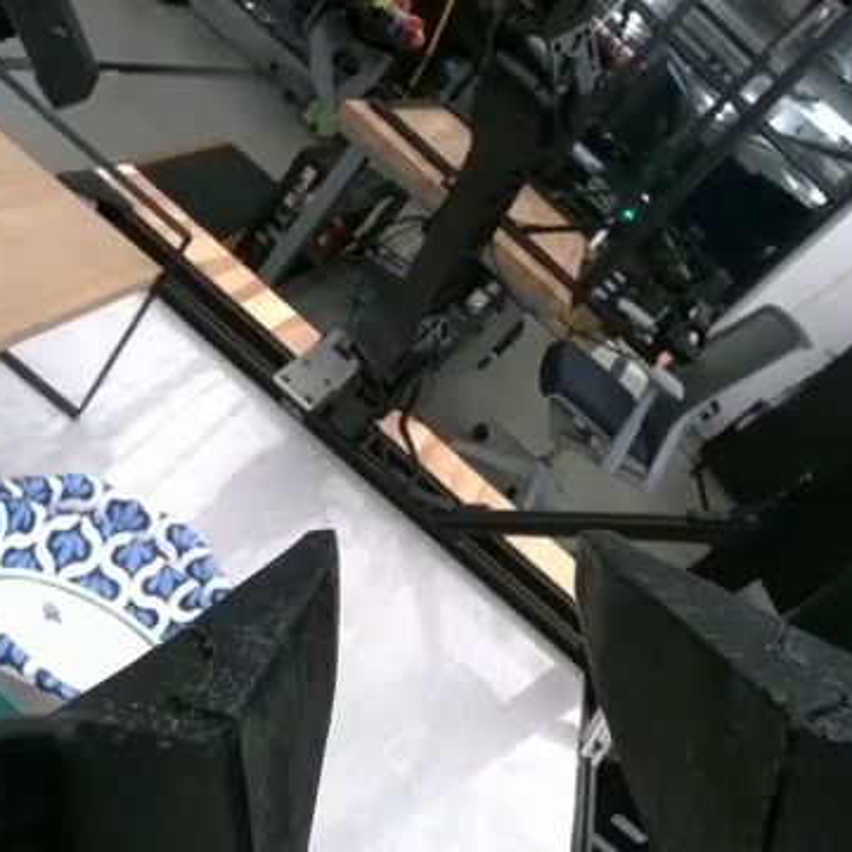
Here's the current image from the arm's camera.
1. which direction should the robot hand go, and how much, to face the patterned bowl @ (69, 578) straight on
[1] left by 206 millimetres, up by 186 millimetres
[2] left by 206 millimetres, down by 186 millimetres
[3] right by 206 millimetres, up by 186 millimetres
[4] right by 206 millimetres, down by 186 millimetres
2
2. What's the along-axis gap between the gripper tips and the patterned bowl @ (69, 578)?
[1] 1188 millimetres
[2] 158 millimetres
[3] 309 millimetres
[4] 606 millimetres
3
